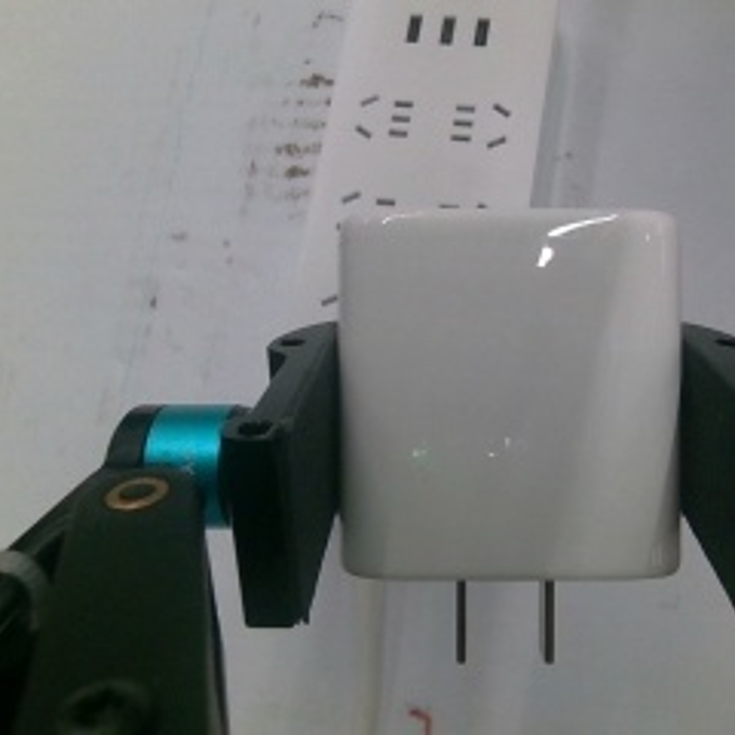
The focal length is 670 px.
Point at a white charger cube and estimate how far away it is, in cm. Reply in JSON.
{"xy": [509, 307], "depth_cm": 9.2}
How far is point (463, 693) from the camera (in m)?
0.248
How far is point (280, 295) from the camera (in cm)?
28.7
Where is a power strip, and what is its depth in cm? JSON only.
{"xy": [445, 59], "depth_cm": 26.6}
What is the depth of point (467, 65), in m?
0.265
